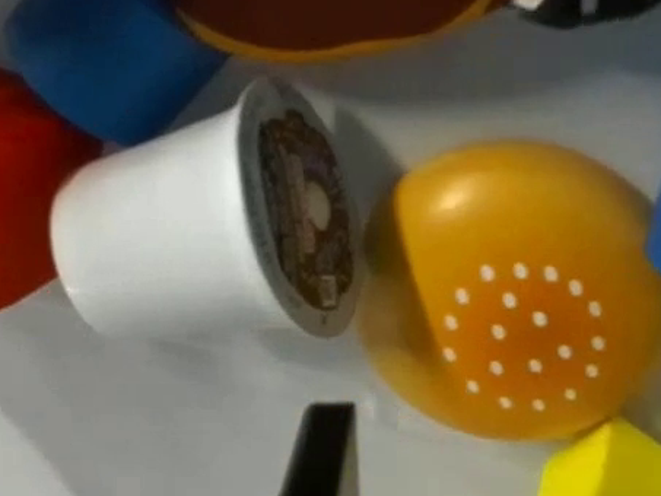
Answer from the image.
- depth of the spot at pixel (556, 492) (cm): 23.7
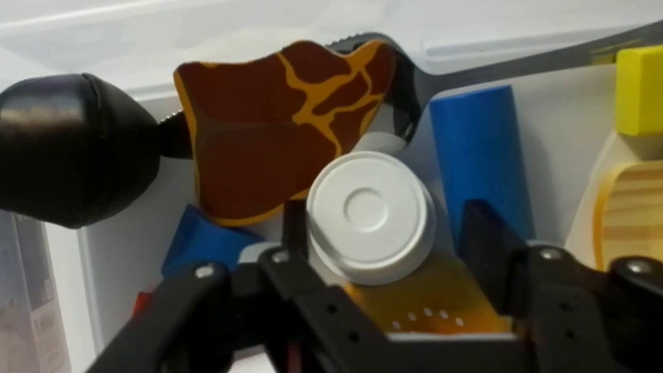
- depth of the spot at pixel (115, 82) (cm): 20.3
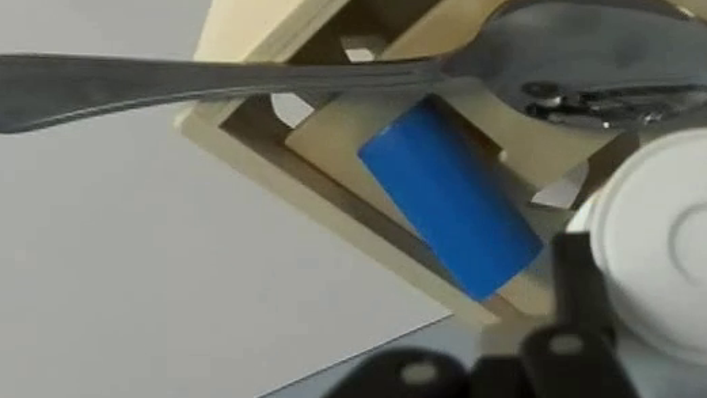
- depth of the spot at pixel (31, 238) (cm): 54.1
